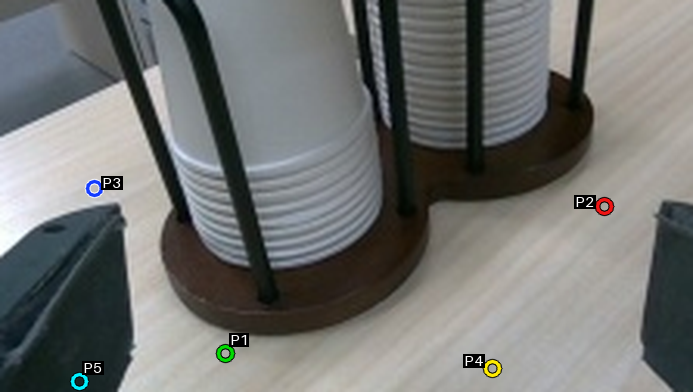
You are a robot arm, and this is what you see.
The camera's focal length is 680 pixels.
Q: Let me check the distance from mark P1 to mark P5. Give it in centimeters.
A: That's roughly 15.4 centimeters.
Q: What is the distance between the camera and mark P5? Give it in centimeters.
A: That's 8.0 centimeters.
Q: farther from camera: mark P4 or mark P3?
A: My answer is mark P3.
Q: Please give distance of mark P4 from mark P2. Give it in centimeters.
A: 9.3 centimeters or so.
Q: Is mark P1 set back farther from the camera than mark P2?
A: no
